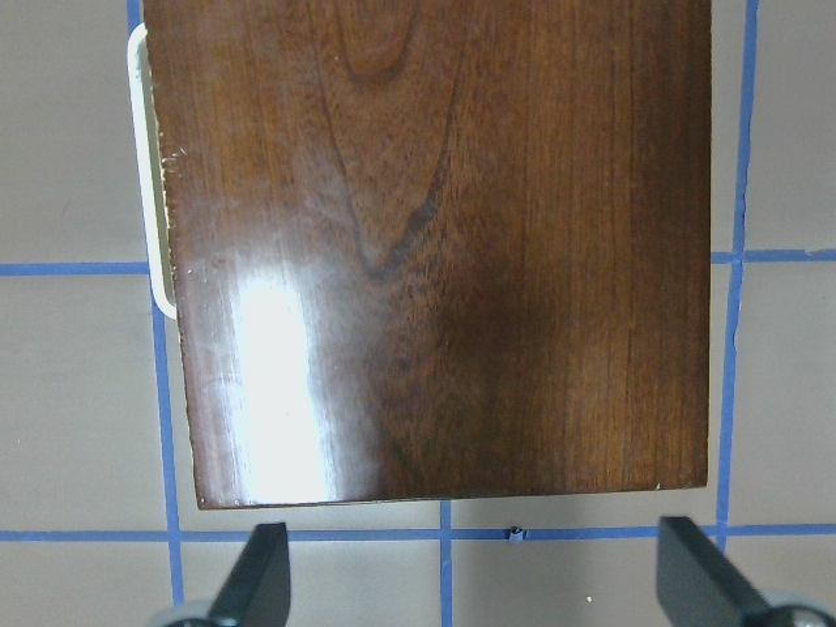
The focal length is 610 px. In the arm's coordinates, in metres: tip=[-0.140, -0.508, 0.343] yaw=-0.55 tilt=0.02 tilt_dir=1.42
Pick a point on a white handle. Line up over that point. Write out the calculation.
White handle: at (140, 157)
Where the gripper would land: (451, 404)
Gap right in the image: about -0.236 m
Gap up in the image: about 0.158 m
Image right, in the arm's axes = (cos(yaw), sin(yaw)) = (cos(-0.55), sin(-0.55)) = (0.853, -0.523)
Image up, in the arm's axes = (-sin(yaw), cos(yaw)) = (0.523, 0.853)
Move = gap right * image right + gap up * image up = -0.236 * (0.853, -0.523) + 0.158 * (0.523, 0.853) = (-0.119, 0.258) m
New position = tip + move = (-0.140, -0.508) + (-0.119, 0.258) = (-0.259, -0.250) m
Length of the move = sqrt((-0.119)^2 + 0.258^2) = 0.284 m
Lined up to begin with (within 0.02 m)? 0.284 >= 0.02, so no
